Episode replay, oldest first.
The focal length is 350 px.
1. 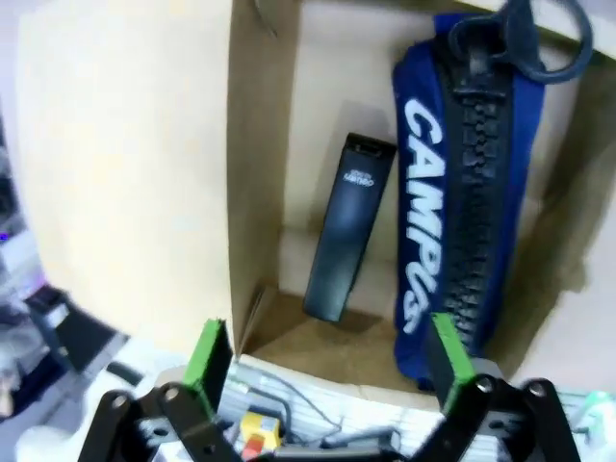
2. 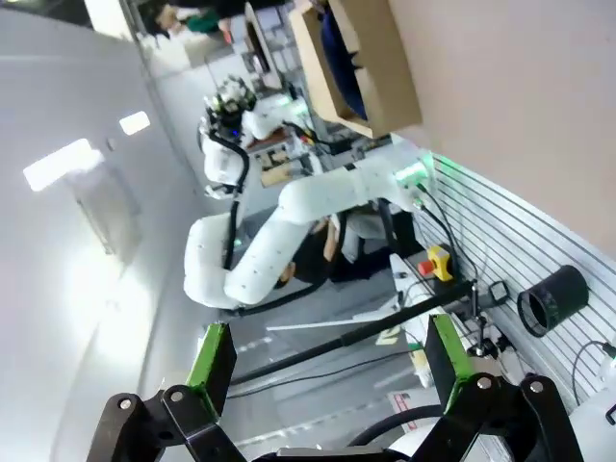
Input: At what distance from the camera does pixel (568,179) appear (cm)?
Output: 24.9
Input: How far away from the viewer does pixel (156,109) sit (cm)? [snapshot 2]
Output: 528.5
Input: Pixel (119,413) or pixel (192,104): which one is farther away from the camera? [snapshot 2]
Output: pixel (192,104)
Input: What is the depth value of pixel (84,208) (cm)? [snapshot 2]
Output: 259.4
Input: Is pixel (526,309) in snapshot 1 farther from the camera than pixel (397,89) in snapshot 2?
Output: no
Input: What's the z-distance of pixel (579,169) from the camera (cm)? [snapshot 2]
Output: 23.0
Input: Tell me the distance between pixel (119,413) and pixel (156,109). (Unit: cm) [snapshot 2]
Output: 620.8
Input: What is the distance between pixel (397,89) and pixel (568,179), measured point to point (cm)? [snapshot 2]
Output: 29.5
